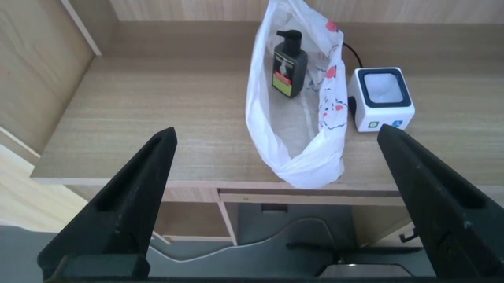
**Question:** what move in the camera's directions, left/right, up/down and forward/back, gets the bottle at <291, 57> to where the bag at <296, 126> is? Report lengths in inches.
**Answer:** 0.6 to the right, 4.7 down, 1.4 forward

**Question:** Is the bottle at <291, 57> too big across to fit between gripper fingers set to 1.5 inches? (Y/N)
**Answer:** Y

